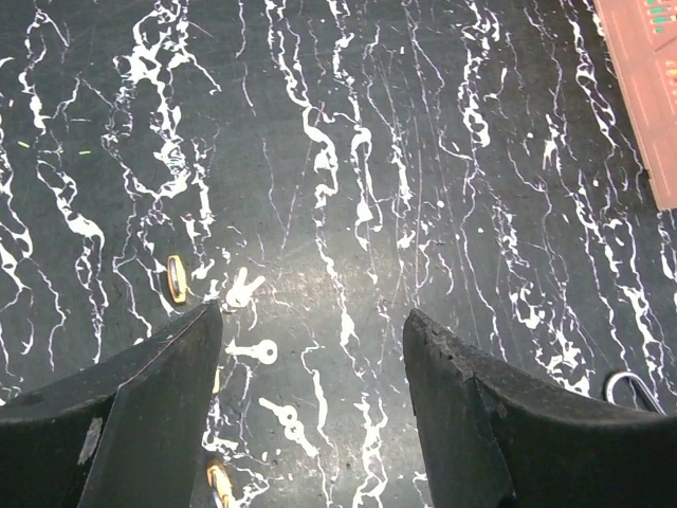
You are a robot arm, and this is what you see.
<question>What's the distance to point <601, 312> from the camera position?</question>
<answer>48.2 centimetres.</answer>
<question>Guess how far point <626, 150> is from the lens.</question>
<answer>52.7 centimetres.</answer>
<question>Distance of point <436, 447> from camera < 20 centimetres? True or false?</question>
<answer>True.</answer>
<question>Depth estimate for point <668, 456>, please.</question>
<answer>4.3 centimetres.</answer>
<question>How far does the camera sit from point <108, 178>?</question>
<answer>38.0 centimetres.</answer>
